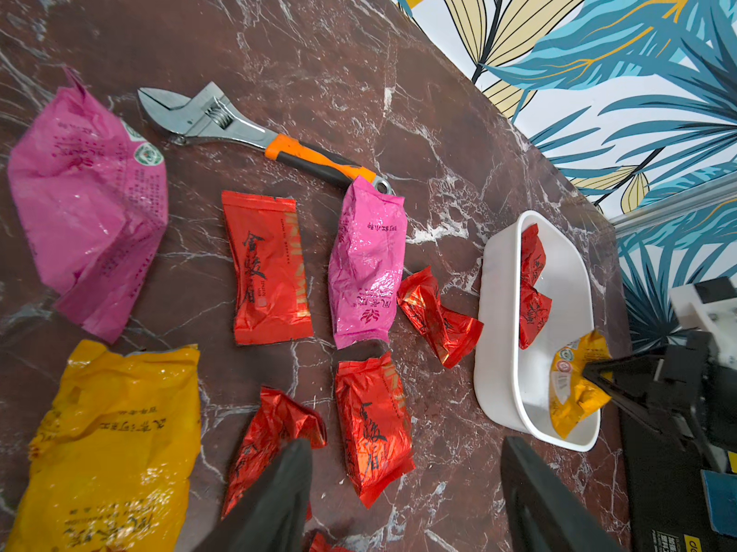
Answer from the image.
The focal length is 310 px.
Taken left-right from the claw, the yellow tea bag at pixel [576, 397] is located 18 cm to the right.
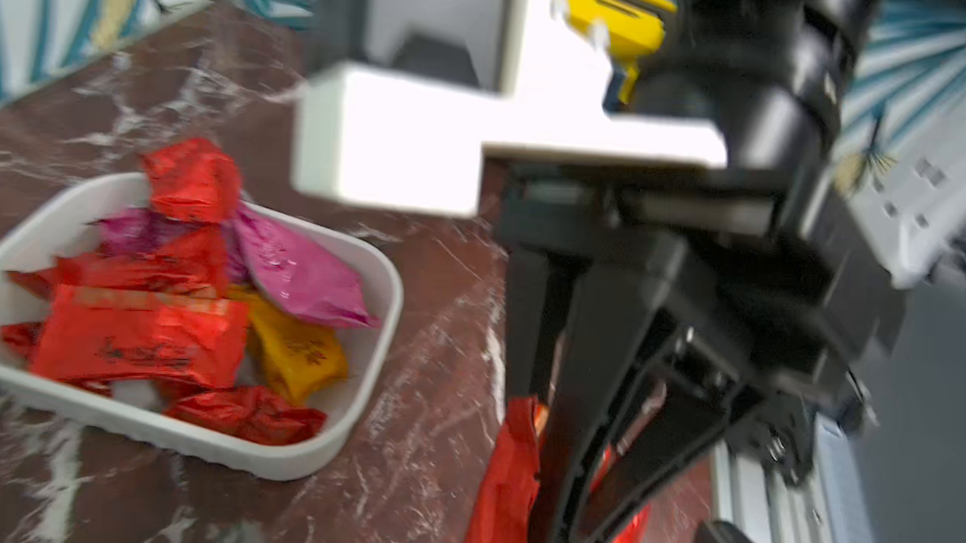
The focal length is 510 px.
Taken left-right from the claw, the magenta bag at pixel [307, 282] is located 12 cm to the left.
